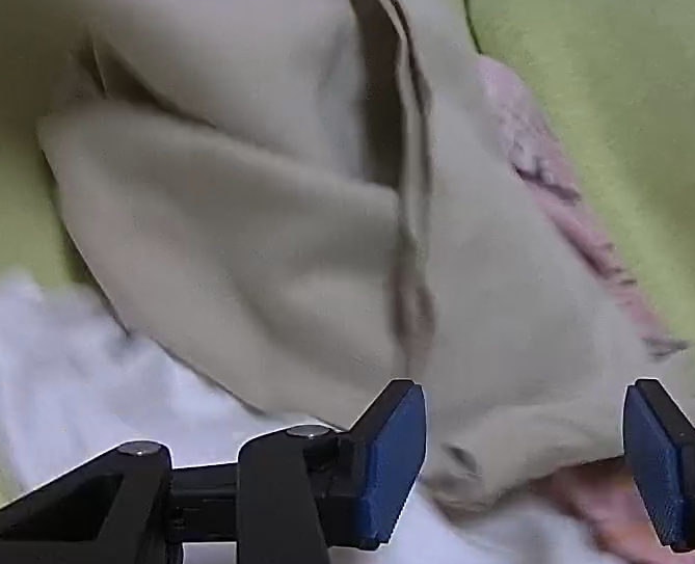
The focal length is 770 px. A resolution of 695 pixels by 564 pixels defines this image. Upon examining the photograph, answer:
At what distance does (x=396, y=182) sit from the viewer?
222 mm

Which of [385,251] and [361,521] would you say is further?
[385,251]

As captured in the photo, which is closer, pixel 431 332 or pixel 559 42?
pixel 431 332

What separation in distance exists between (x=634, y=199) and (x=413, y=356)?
319 mm

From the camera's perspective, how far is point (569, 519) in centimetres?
22.6

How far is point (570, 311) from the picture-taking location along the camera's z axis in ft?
0.757

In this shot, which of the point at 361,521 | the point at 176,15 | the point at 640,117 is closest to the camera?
the point at 361,521

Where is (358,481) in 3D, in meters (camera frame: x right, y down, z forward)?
(0.001, 0.025, 0.098)

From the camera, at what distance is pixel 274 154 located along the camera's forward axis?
0.208 meters

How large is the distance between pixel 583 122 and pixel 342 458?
0.469m

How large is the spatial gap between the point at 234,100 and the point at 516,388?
4.47 inches

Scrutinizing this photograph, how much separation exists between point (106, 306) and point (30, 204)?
4.4cm

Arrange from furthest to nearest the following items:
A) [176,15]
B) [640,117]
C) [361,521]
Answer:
[640,117]
[176,15]
[361,521]

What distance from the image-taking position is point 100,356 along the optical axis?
0.663ft

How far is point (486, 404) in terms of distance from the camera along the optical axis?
0.711 feet

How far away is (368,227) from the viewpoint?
0.211m

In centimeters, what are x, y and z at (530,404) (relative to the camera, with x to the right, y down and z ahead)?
(5.2, 3.6, 21.8)

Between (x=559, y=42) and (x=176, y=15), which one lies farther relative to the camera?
(x=559, y=42)

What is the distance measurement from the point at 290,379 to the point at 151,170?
69mm

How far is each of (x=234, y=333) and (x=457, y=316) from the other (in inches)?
2.45

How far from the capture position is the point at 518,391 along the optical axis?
0.723 feet

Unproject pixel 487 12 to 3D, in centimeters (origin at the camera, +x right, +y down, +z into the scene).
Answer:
(11.6, -23.3, 63.6)

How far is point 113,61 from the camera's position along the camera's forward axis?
0.220m
